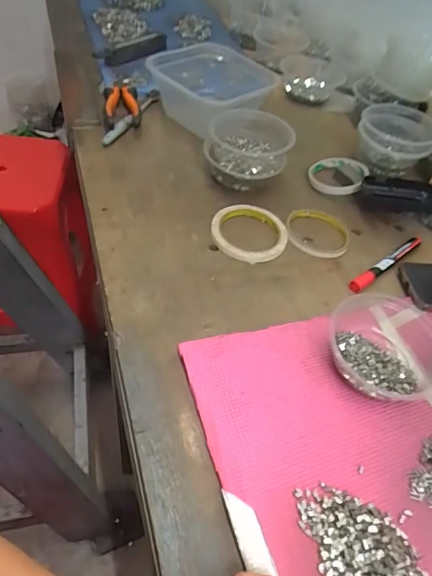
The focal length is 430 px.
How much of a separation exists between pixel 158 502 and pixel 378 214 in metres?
0.480

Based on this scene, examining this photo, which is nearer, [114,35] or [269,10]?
[114,35]

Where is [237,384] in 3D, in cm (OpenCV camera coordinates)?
(2.0, 9.0, 40.4)

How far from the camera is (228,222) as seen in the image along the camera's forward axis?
559 mm

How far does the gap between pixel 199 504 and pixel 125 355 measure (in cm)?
15.2

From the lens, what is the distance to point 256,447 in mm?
370

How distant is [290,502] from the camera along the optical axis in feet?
1.127

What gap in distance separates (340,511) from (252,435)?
89 millimetres

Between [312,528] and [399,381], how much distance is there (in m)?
0.162

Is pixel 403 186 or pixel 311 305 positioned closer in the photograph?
pixel 311 305

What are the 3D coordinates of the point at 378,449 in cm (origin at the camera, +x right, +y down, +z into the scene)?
(14.4, 14.3, 38.2)

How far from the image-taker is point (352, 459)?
1.222 feet

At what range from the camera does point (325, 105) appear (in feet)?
2.676

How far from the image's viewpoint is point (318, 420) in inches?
15.47

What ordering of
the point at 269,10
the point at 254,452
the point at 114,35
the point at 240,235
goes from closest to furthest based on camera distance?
the point at 254,452 < the point at 240,235 < the point at 114,35 < the point at 269,10

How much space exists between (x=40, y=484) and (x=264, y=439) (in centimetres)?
50.4

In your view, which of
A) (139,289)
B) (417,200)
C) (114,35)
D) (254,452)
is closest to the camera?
(254,452)

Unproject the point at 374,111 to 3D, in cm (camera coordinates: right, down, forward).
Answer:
(24.3, -27.2, 66.5)

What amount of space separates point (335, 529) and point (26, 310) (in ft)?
2.307

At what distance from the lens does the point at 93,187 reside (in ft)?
1.910

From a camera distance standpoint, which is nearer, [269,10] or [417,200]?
[417,200]

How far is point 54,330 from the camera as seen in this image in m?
0.900

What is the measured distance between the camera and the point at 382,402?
41.1 cm
